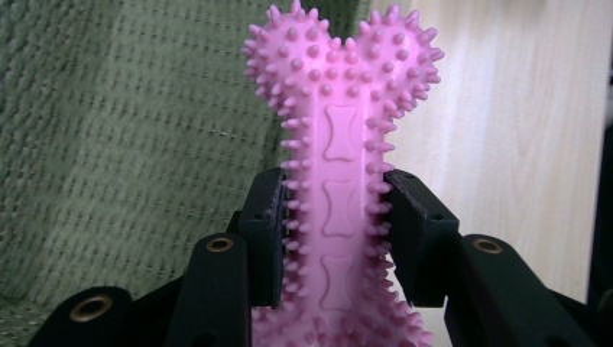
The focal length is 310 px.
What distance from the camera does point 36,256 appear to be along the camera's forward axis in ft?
0.901

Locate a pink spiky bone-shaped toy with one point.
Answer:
(340, 152)

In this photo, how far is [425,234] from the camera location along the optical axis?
73 mm

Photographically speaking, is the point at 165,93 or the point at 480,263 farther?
the point at 165,93

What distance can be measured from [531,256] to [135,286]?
0.348m

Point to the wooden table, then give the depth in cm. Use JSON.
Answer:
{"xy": [521, 130], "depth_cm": 28.4}

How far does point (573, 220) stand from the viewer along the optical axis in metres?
0.277

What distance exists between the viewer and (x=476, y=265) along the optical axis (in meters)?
0.063

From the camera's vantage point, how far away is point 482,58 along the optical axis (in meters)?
0.290

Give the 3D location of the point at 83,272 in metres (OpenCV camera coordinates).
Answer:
(-0.196, 0.087, 0.273)

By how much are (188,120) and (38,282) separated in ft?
0.633

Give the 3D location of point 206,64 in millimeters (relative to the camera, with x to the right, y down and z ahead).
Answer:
(-92, -100, 287)

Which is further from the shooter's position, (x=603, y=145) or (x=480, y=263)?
(x=603, y=145)

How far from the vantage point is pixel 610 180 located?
0.280 meters

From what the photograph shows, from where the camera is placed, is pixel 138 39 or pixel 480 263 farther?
pixel 138 39

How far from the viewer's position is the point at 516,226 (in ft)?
0.908

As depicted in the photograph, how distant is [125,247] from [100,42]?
0.191m

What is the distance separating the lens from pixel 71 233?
0.905 feet

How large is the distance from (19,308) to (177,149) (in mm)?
182
